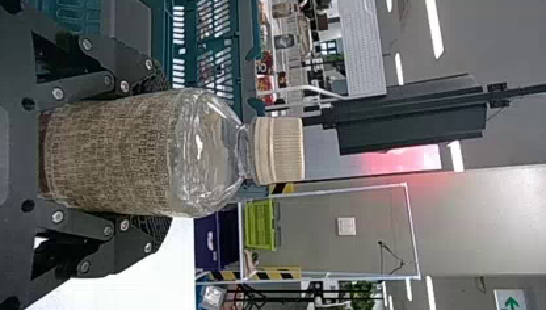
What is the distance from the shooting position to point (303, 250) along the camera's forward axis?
2.137 meters

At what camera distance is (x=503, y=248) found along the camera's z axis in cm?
181.2

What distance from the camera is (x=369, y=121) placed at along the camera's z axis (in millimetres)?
1444

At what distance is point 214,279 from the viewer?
223.8cm

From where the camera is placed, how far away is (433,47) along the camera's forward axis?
406.6 cm

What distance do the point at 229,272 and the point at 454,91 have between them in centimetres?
194.5

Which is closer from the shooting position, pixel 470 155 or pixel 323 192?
pixel 323 192

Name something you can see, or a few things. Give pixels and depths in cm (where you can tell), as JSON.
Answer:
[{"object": "beige-capped bottle", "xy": [210, 155]}, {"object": "white tabletop", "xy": [138, 273], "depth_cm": 53.4}, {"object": "dark teal basket", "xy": [246, 37], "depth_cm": 54.1}]

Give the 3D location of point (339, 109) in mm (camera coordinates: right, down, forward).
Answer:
(345, -236, 1480)

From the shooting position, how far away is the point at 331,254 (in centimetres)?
208.0

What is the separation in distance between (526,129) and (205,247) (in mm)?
2683

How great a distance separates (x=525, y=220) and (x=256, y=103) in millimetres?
2159

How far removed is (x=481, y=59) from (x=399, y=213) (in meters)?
2.140

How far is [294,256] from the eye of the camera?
215.0 cm

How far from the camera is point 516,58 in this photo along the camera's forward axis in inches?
95.67

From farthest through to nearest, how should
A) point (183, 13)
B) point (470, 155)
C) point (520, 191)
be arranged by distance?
point (470, 155) > point (520, 191) > point (183, 13)

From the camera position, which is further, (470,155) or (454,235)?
(470,155)

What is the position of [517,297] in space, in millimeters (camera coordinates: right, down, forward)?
(2177, 1267, 2502)
